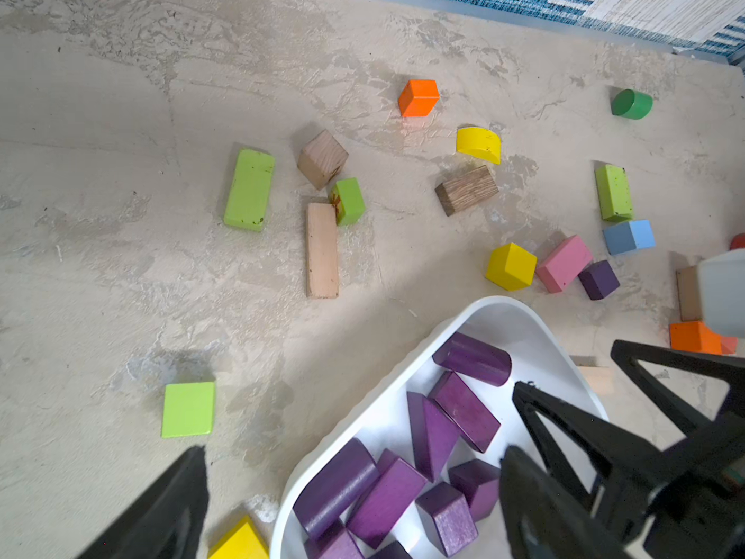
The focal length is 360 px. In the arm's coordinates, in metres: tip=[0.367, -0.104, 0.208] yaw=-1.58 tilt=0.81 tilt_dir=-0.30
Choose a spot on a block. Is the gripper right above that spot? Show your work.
Block: pixel (349, 473)
Going straight down, the gripper lands at: (285, 406)
Offset right in the image ~ 0.042 m
Offset up in the image ~ -0.039 m
Image right, in the arm's axes = (cos(yaw), sin(yaw)) = (cos(-1.58), sin(-1.58)) = (-0.009, -1.000)
Image up, in the arm's axes = (-sin(yaw), cos(yaw)) = (1.000, -0.009)
Move = offset right * image right + offset up * image up = 0.042 * (-0.009, -1.000) + (-0.039) * (1.000, -0.009) = (-0.039, -0.042) m
Goal = tip + move = (0.367, -0.104) + (-0.039, -0.042) = (0.328, -0.146) m
Distance to move = sqrt((-0.039)**2 + (-0.042)**2) = 0.057 m
Lined up (within 0.02 m)? 0.057 >= 0.02, so no
